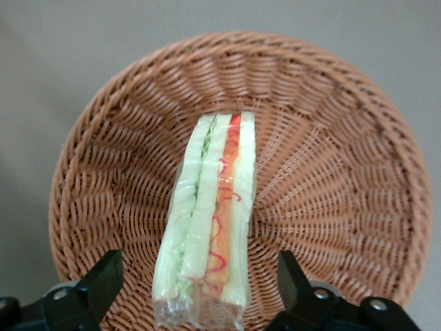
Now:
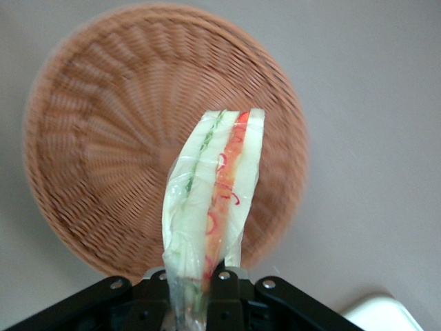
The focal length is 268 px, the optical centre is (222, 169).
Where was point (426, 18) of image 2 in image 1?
out of view
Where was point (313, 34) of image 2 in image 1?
[416, 69]
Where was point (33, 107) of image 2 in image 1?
[64, 167]
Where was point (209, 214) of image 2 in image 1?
moved
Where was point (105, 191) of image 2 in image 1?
[148, 262]
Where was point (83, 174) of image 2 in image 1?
[120, 242]
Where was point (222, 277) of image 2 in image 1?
on the gripper
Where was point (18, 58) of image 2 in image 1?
[35, 93]
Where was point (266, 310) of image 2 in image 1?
on the gripper
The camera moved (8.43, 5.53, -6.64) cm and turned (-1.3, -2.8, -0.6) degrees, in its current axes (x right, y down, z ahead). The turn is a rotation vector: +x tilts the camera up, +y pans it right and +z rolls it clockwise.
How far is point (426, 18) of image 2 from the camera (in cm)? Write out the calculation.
Match in image 1: out of view, so can't triangulate
Depth by eye: about 28.2 cm
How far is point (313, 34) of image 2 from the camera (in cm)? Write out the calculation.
Match in image 1: (416, 69)
Lens distortion: small
Corrected for the turn = (416, 69) rotated by (1.3, 2.8, 0.6) degrees = (440, 60)
Parallax in x = 440 - 313 = 127 px
Pixels from centre = 440 - 222 = 218 px
Depth = (focal length * move right - pixels from centre * move ahead) / parallax = (268 * 8.43 - 218 * (-6.64)) / 127 = (2259.24 - (-1447.52)) / 127 = 3706.76 / 127 = 29.2 cm
